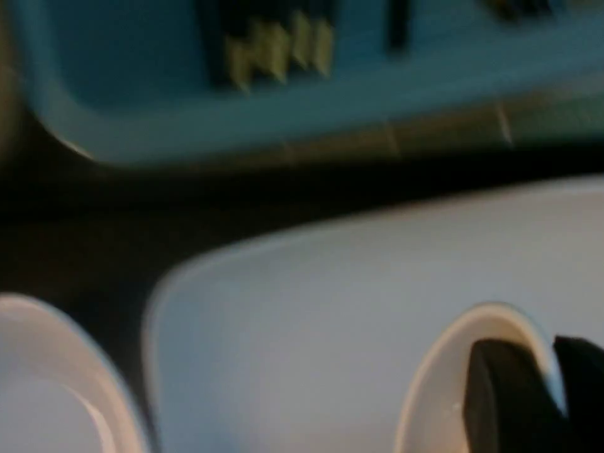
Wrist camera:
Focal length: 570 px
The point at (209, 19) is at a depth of 9.0 inches.
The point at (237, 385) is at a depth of 9.4 inches.
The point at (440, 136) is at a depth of 8.7 inches.
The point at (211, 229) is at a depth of 9.6 inches.
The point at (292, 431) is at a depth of 9.2 inches.
